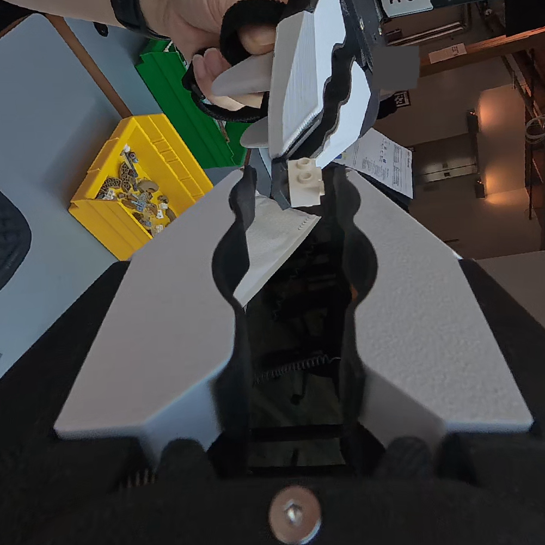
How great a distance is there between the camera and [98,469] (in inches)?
2.55

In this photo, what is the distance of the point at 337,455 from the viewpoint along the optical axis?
395.2 cm

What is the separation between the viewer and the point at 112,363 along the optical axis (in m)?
0.077

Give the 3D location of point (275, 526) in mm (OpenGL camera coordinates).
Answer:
(1, -28, -55)

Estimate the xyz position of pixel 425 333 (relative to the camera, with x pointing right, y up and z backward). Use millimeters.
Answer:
(27, -10, -78)

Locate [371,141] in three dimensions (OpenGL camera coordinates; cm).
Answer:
(32.7, 43.6, -136.8)

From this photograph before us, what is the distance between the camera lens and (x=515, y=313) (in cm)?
8.0

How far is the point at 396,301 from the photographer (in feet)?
0.275

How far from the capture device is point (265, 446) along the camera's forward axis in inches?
112.54

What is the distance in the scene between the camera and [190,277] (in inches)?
3.62

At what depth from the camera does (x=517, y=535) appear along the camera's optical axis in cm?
5.1

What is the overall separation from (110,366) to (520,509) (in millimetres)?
62

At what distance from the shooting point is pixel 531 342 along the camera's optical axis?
0.246 ft
